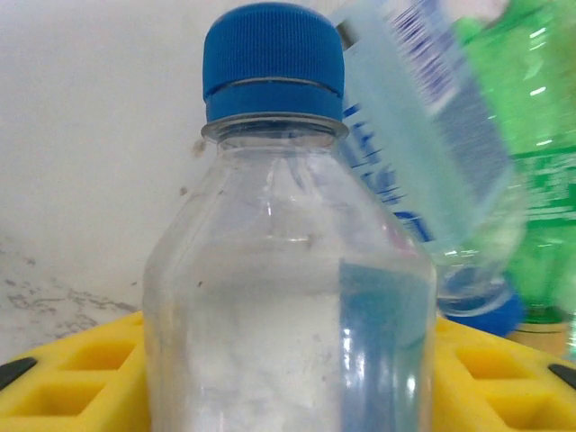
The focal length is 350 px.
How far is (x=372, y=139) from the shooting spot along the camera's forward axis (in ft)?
0.322

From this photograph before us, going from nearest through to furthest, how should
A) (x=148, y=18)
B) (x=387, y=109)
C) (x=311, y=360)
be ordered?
(x=311, y=360) < (x=387, y=109) < (x=148, y=18)

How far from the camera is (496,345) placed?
0.071 m

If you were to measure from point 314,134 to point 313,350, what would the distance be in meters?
0.040

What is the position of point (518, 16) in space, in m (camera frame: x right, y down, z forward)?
(0.099, -0.084, 0.148)

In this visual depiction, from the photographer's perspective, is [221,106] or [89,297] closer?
[221,106]

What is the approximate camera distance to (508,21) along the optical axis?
14.9 cm

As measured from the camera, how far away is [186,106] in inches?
4.75

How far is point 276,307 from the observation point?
0.160ft

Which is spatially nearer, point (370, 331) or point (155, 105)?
point (370, 331)

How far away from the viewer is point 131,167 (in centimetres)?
11.1

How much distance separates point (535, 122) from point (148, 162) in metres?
0.152

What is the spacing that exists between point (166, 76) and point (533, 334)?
18.5 centimetres

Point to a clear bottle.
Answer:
(288,297)

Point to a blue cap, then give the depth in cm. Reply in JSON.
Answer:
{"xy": [273, 58], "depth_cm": 6.3}

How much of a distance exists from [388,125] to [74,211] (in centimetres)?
9.4

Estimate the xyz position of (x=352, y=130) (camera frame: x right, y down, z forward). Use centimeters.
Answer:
(1.8, -2.4, 9.9)

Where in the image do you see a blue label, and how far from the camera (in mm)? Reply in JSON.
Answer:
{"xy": [432, 162], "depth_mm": 101}

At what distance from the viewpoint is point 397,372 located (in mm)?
54

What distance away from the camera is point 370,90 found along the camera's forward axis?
0.302 feet
